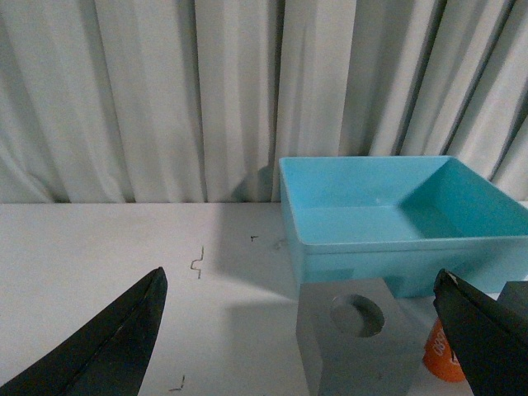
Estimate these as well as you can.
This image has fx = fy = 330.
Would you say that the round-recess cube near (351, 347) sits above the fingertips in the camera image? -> No.
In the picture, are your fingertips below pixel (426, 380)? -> No.
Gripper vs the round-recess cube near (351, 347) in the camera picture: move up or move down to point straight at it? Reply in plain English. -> Down, as the camera sees it.
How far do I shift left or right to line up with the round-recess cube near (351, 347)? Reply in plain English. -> Close to 2.6 in right.
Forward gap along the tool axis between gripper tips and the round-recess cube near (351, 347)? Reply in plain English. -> About 4.0 in.
